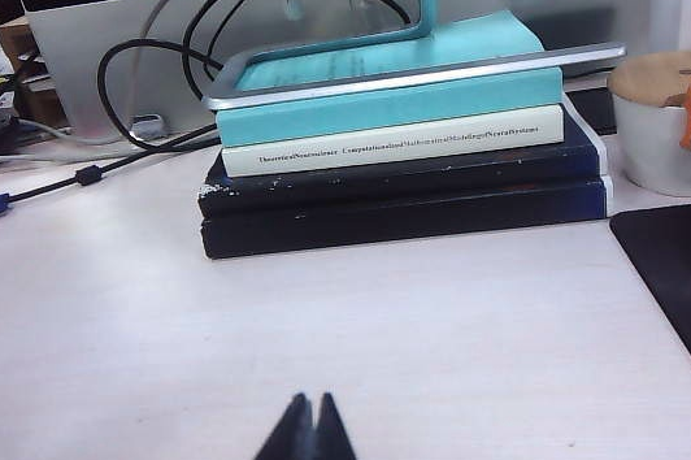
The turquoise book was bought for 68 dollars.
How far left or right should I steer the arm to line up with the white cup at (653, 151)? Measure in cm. Roughly 19.7 cm right for the white cup at (653, 151).
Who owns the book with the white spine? Can't tell from the photo.
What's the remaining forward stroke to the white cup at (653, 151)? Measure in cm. Looks like 30.3 cm.
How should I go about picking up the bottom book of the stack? Lift off the metal stand and the books above it first, then pick it up with a firm grip.
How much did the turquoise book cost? The turquoise book cost 68 dollars.
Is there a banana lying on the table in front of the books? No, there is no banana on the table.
